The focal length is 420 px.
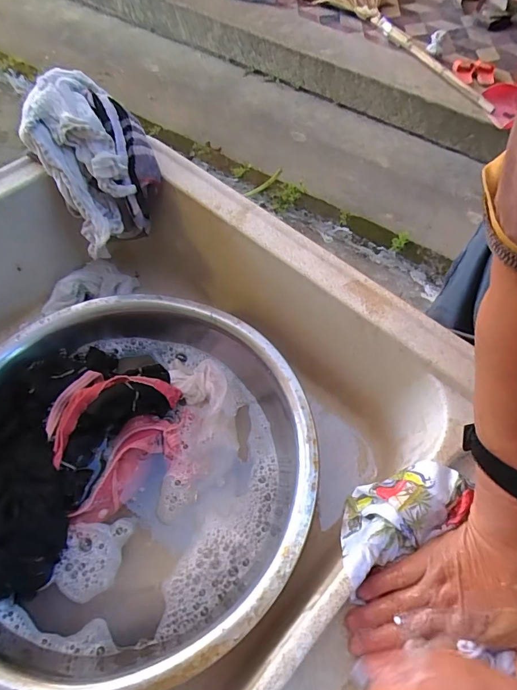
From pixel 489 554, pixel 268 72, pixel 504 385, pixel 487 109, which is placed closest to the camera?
pixel 504 385

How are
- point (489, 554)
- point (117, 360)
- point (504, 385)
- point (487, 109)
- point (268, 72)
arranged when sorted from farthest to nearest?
point (268, 72) > point (487, 109) > point (117, 360) > point (489, 554) > point (504, 385)

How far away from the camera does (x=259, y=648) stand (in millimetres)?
417

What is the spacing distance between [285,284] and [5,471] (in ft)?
1.17

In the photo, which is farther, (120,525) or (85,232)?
(85,232)

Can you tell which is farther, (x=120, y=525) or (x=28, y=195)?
(x=28, y=195)

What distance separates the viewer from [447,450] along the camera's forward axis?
1.252 feet

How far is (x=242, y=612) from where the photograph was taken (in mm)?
360

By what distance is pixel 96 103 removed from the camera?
52.0cm

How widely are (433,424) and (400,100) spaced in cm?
214.4

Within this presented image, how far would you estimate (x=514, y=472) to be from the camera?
0.29 metres

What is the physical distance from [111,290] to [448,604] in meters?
0.55

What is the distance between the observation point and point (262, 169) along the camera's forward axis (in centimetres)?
187.8

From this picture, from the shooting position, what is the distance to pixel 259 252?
47.5 cm

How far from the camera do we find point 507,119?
6.310 feet

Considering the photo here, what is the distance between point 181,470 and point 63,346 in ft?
0.75

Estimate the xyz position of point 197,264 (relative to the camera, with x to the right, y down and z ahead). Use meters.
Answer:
(-0.089, -0.117, 0.607)

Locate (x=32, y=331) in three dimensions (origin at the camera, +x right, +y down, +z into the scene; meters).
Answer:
(-0.280, -0.017, 0.519)

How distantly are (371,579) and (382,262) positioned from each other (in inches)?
55.83

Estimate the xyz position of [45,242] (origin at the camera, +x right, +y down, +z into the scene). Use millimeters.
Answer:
(-297, -144, 586)

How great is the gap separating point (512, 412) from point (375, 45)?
2503mm

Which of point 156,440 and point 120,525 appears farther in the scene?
point 156,440

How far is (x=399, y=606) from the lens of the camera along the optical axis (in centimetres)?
34.3
